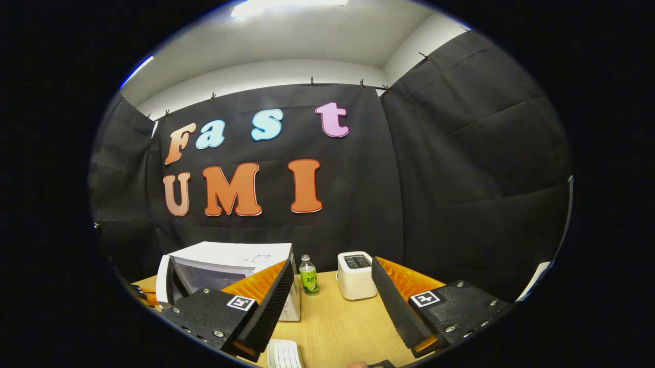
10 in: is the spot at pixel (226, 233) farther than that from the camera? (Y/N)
Y

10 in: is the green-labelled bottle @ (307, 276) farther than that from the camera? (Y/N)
Y

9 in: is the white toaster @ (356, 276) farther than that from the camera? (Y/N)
Y

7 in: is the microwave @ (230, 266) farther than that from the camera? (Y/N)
Y

